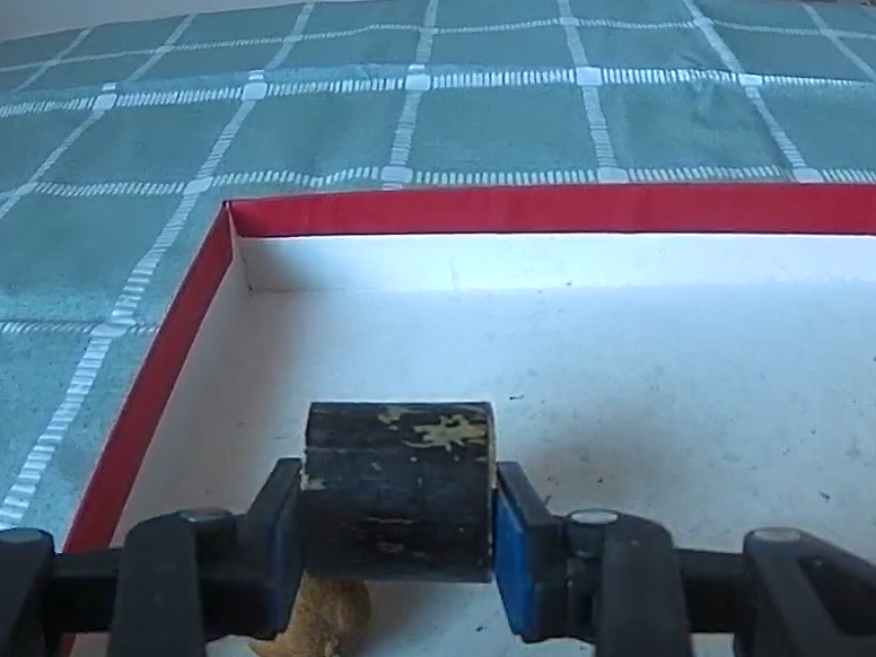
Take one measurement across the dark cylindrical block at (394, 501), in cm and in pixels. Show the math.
True size ≈ 2.9 cm
Endpoints: (394, 578), (395, 404)
Size in pixels = √((395 − 394)² + (578 − 404)²) = 174 px
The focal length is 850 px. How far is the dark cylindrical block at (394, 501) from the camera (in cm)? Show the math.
Distance = focal length × true size / size in pixels = 850 × 2.9 / 174 = 14.2 cm
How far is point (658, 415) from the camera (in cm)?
21.9
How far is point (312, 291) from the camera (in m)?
0.277
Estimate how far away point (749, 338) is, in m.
0.242
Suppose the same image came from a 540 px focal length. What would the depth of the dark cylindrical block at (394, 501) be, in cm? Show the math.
Distance = focal length × true size / size in pixels = 540 × 2.9 / 174 = 9.0 cm
